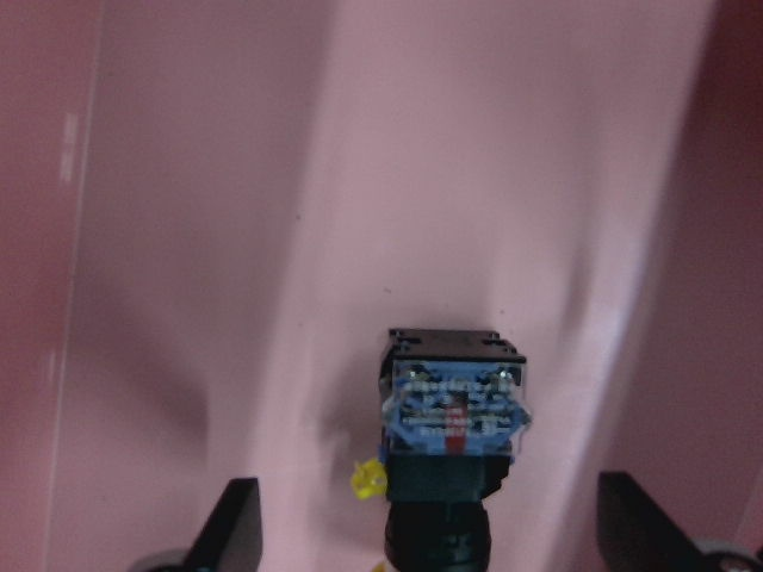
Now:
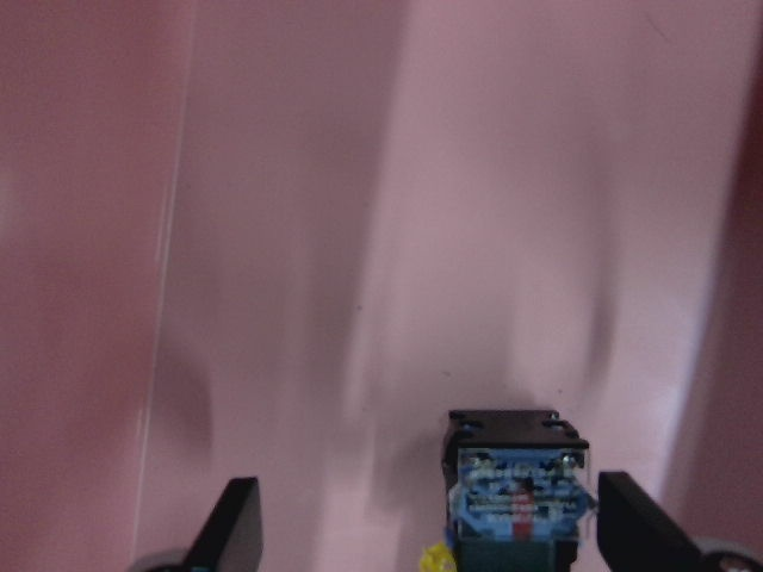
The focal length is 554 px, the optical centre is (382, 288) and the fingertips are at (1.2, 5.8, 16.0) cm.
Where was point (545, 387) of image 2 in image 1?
[487, 309]
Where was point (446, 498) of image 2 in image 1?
[381, 414]
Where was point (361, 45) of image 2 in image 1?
out of view
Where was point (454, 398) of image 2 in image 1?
[394, 316]
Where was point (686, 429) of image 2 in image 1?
[623, 354]
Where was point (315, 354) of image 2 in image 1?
[249, 267]
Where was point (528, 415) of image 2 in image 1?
[469, 334]
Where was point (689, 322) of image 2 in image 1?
[634, 246]
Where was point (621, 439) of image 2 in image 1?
[560, 362]
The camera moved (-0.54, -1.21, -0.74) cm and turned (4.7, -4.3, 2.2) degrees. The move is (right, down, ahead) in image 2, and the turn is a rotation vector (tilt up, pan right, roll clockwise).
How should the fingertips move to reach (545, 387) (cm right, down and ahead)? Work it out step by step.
Same point in image 1: (487, 309)
Lens distortion: small
With the camera's turn undone = (487, 309) rotated by (-4.7, 4.3, -2.2) degrees = (533, 351)
Shift in y = 351 - 387 = -36 px
Pixels from centre = 351 - 288 = 63 px
Depth = (focal length * move down - pixels from centre * move ahead) / shift = (554 * (-1.21) - 63 * (-0.74)) / (-36) = (-670.34 - (-46.62)) / (-36) = -623.72 / (-36) = 17.3 cm
Right of the camera = (x - centre x) * depth / focal length = (545 - 382) * 17.3 / 554 = 5.1 cm
Down from the camera = (y - centre y) * depth / focal length = (387 - 288) * 17.3 / 554 = 3.1 cm
Offset = (right, down, depth) - fingertips = (5.1, 3.1, 17.3) - (1.2, 5.8, 16.0) = (3.9, -2.7, 1.3) cm
If I closed now, would that point be between the fingertips? no
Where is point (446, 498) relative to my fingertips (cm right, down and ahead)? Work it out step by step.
Same point in image 1: (381, 414)
Lens distortion: small
With the camera's turn undone = (381, 414) rotated by (-4.7, 4.3, -2.2) degrees = (429, 462)
Shift in y = 462 - 498 = -36 px
Pixels from centre = 462 - 288 = 174 px
Depth = (focal length * move down - pixels from centre * move ahead) / shift = (554 * (-1.21) - 174 * (-0.74)) / (-36) = (-670.34 - (-128.76)) / (-36) = -541.58 / (-36) = 15.0 cm
Right of the camera = (x - centre x) * depth / focal length = (446 - 382) * 15.0 / 554 = 1.7 cm
Down from the camera = (y - centre y) * depth / focal length = (498 - 288) * 15.0 / 554 = 5.7 cm
Offset = (right, down, depth) - fingertips = (1.7, 5.7, 15.0) - (1.2, 5.8, 16.0) = (0.5, -0.1, -1.0) cm
If I closed now, would that point be between the fingertips? yes
